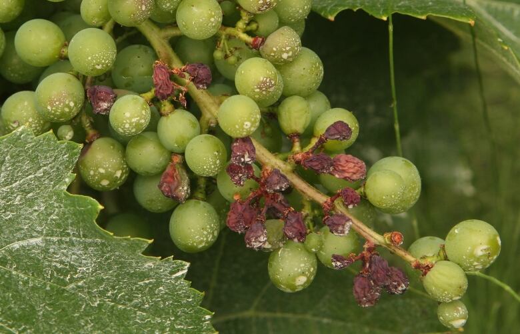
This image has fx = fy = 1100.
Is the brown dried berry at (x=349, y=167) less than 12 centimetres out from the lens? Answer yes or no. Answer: no
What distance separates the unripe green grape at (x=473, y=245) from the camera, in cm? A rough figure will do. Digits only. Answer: 25
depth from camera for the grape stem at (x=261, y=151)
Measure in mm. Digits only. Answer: 260
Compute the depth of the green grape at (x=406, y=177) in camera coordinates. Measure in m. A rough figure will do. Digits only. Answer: 0.26
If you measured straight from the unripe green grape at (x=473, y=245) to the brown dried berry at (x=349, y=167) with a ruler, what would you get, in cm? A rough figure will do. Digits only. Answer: 3
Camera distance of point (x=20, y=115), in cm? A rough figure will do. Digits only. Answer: 27
